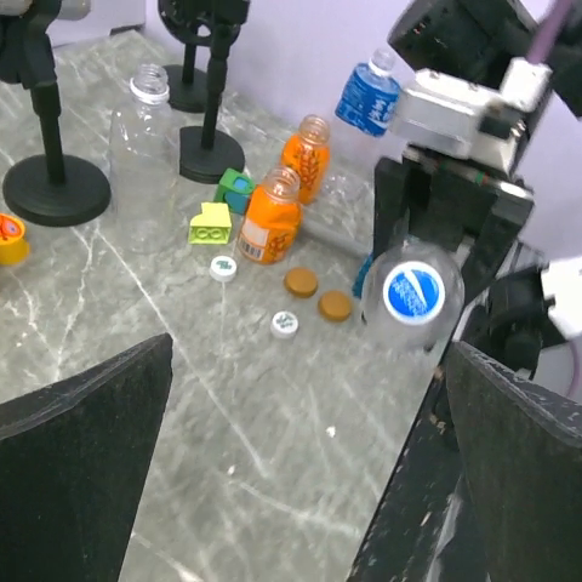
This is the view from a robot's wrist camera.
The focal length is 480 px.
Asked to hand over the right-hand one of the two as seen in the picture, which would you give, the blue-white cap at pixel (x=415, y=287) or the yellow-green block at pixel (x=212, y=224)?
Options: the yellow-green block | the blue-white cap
the blue-white cap
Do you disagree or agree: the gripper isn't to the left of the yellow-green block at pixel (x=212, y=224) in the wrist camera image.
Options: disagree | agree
agree
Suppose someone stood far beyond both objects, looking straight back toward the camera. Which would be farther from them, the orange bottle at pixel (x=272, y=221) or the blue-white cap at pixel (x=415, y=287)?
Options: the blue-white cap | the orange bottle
the blue-white cap
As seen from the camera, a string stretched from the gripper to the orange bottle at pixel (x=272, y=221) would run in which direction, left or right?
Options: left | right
left
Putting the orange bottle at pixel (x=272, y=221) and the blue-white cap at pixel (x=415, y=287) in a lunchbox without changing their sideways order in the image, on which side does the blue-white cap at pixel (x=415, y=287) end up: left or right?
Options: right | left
right
